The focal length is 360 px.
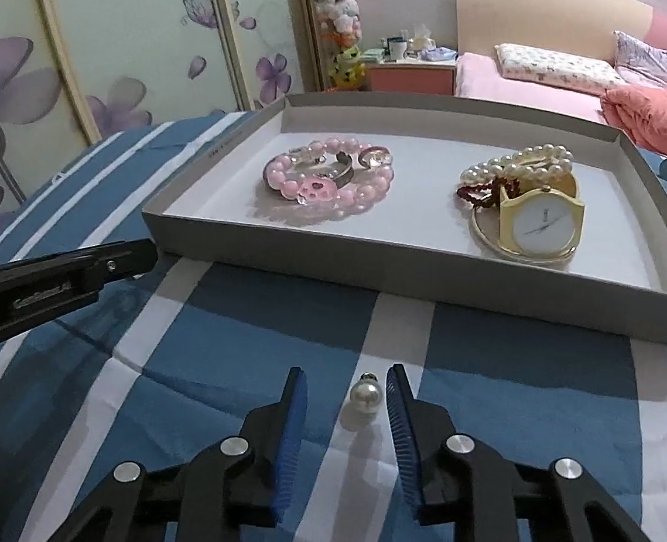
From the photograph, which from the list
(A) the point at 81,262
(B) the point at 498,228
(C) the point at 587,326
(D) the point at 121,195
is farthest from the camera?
(D) the point at 121,195

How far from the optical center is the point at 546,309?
14.0 centimetres

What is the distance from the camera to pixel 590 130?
9.38 inches

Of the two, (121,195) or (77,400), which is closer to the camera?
(77,400)

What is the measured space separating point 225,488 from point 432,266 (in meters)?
0.12

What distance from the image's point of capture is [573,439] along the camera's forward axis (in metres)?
0.11

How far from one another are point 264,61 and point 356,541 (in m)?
1.86

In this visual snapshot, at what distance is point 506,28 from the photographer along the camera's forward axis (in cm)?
147.7

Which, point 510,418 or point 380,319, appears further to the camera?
point 380,319

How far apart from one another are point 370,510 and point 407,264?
3.95 inches

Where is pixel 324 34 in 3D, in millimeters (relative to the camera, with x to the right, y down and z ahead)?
(-63, -1366, 1766)

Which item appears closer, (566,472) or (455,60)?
(566,472)

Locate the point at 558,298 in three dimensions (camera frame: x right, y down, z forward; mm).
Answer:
(95, 11, 132)

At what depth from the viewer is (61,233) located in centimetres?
29.1

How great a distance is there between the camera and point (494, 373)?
0.14 meters

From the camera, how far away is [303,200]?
0.23 m

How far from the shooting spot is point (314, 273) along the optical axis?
0.18 meters

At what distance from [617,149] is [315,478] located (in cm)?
33.1

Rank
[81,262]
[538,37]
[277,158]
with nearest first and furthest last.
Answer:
[81,262]
[277,158]
[538,37]

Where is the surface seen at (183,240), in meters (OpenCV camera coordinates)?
(-0.091, -0.019, 0.206)

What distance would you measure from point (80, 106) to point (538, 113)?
3.333 ft

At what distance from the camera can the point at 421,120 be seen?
297mm
